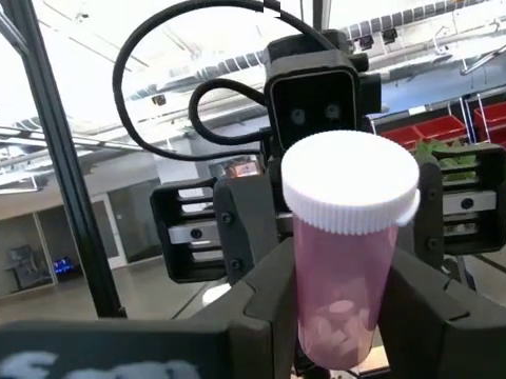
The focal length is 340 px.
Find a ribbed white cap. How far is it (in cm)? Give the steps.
Pixel: (350, 172)
Edges: (283, 182), (417, 182)
Size in pixels = 417 - 283 = 134 px
True size ~ 2.6 cm
Depth = focal length * true size / size in pixels = 340 * 2.6 / 134 = 6.6 cm
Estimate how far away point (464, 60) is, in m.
4.933
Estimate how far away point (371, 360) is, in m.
0.762
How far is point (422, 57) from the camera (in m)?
4.784
